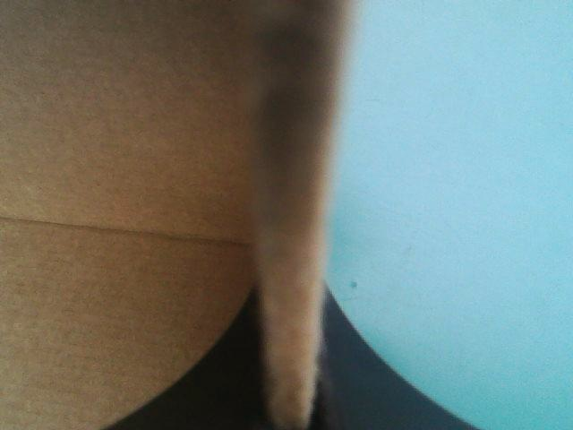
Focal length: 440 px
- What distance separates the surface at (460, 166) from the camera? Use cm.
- 24.9 centimetres
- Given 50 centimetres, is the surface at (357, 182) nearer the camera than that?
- yes
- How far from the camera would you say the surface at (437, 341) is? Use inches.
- 10.0 inches
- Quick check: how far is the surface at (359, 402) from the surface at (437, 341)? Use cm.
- 20.9 centimetres
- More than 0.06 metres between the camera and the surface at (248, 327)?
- yes
